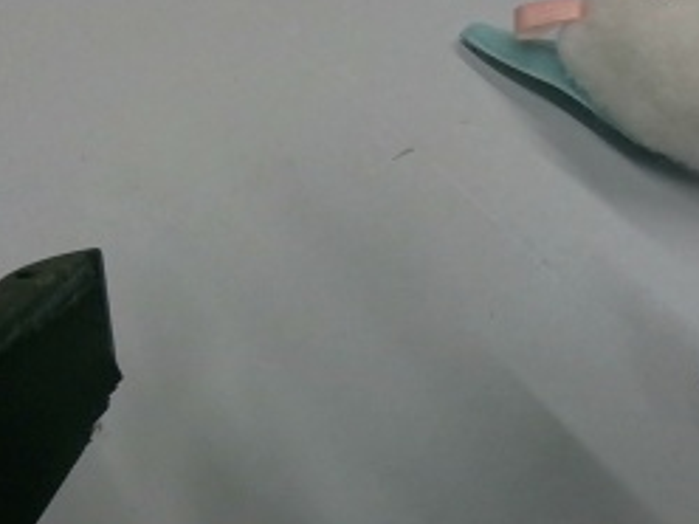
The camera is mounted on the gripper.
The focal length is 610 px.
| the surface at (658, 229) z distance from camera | 14.0 centimeters |
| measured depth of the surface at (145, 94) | 15.4 centimeters |
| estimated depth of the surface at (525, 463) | 11.5 centimeters |
